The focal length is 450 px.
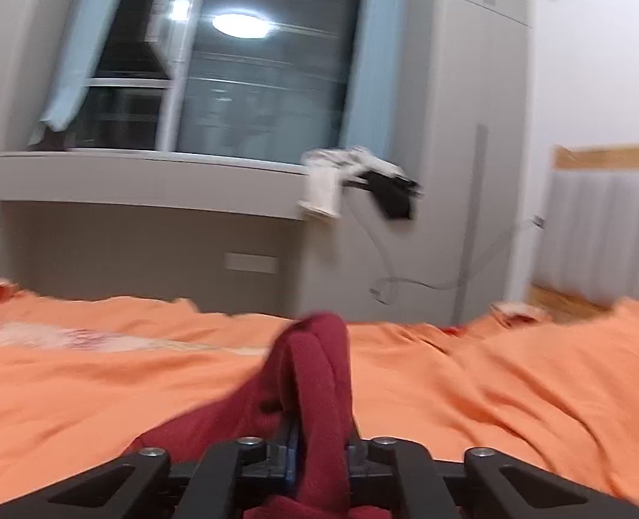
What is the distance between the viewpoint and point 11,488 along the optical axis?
279 mm

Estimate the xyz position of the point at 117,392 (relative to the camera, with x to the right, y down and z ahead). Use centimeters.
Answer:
(-24.8, 15.7, 49.5)

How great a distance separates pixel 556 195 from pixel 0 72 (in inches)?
90.49

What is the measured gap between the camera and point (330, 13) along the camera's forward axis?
2.594 metres

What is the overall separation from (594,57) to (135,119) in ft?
7.719

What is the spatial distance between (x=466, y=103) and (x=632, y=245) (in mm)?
1117

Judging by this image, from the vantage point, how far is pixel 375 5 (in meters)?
2.276

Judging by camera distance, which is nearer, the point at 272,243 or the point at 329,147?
the point at 272,243

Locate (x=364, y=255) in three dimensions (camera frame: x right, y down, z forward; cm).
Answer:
(18.9, -1.6, 190.7)

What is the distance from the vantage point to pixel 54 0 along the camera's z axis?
1.652 m

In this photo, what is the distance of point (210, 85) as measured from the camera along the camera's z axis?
248.0 centimetres

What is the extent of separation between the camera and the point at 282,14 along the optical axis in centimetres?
252.3

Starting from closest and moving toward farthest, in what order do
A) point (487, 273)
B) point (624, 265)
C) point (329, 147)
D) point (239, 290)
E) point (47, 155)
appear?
1. point (624, 265)
2. point (47, 155)
3. point (487, 273)
4. point (239, 290)
5. point (329, 147)

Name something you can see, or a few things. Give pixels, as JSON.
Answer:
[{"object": "grey window wall", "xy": [153, 179]}]

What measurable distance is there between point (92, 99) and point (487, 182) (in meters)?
2.172

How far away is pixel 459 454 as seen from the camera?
0.428 m

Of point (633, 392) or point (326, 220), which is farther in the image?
point (326, 220)

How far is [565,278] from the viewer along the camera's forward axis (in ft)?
4.486
